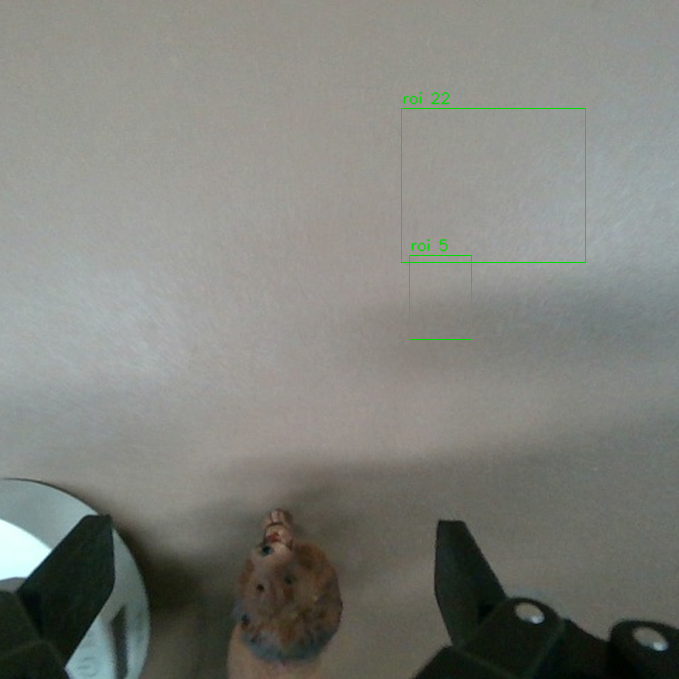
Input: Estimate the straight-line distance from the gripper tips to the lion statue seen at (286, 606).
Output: 18 mm.
